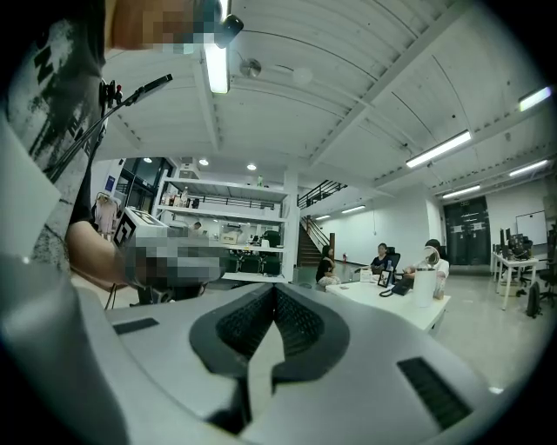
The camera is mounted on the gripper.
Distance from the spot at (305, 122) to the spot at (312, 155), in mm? It's about 858 millimetres.
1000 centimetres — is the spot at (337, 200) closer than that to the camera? yes
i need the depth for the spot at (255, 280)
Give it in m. The depth is 1.619 metres.
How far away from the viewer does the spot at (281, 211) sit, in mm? Depth: 2488 millimetres.
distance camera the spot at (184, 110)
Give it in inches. It's roughly 56.0 inches from the lens.
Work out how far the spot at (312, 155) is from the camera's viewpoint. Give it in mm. Looks like 2515 millimetres.
